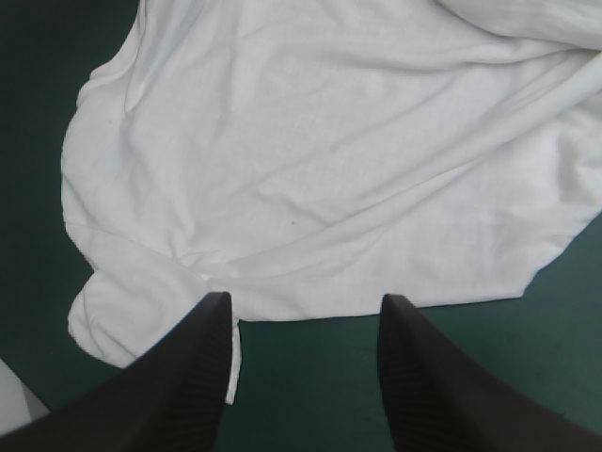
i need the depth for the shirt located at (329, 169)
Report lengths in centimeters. 34.4 centimeters
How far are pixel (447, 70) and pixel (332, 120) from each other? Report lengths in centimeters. 8.8 centimeters
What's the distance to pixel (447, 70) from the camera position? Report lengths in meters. 0.332 meters
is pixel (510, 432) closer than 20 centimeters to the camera yes
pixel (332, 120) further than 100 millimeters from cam yes
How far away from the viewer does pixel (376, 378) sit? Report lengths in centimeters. 30.1 centimeters
